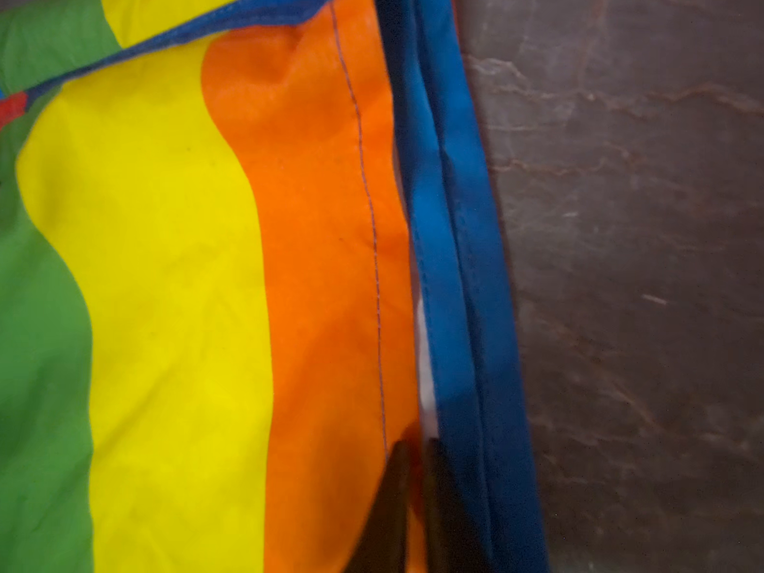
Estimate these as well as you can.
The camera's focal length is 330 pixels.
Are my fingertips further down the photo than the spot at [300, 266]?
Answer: yes
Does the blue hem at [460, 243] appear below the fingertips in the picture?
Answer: no
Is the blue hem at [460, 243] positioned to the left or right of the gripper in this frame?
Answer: right
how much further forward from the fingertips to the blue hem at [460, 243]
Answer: 3.0 cm
